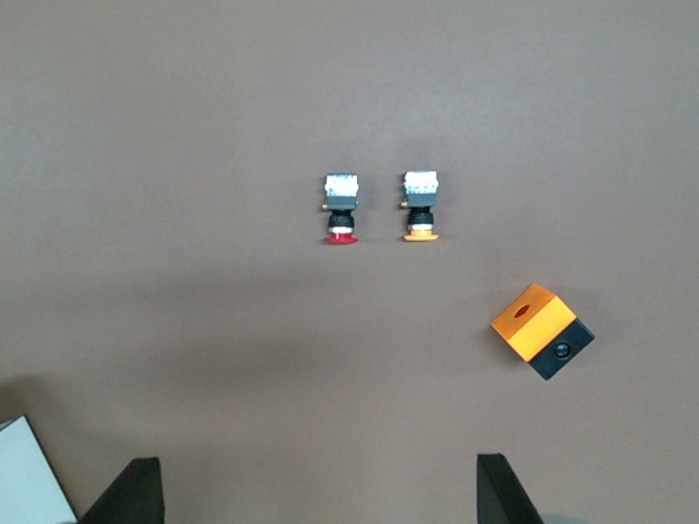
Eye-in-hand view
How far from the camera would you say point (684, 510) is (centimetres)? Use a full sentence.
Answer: Relative to the camera, point (684, 510) sits at a depth of 68.0 centimetres.
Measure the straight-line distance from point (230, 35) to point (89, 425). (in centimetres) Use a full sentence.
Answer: Measured point to point, point (230, 35) and point (89, 425) are 50.1 centimetres apart.
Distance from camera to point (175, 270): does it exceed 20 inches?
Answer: Yes.
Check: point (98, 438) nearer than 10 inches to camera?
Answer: No.
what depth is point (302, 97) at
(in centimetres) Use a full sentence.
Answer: The z-distance from the camera to point (302, 97) is 60.4 centimetres.
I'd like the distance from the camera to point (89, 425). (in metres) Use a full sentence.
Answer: In camera coordinates, point (89, 425) has a depth of 0.668 metres.
